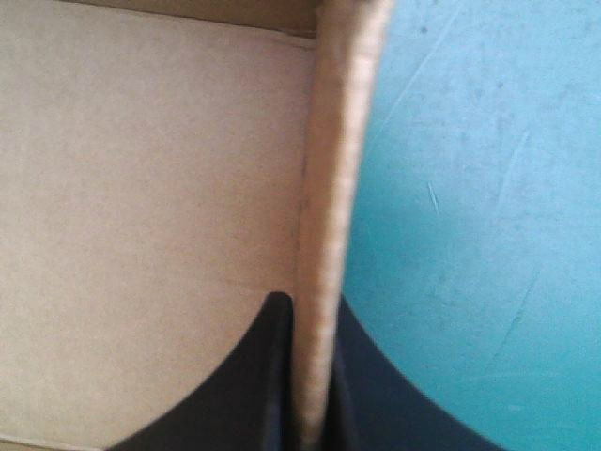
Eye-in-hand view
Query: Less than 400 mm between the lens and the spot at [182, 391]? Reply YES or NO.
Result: YES
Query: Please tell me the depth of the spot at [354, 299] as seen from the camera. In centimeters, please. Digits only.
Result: 17.3
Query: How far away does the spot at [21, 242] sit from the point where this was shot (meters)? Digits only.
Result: 0.171
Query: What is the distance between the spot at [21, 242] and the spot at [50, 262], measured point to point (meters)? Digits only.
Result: 0.013
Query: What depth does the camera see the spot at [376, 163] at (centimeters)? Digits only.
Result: 16.5
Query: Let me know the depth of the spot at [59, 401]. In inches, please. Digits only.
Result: 7.1
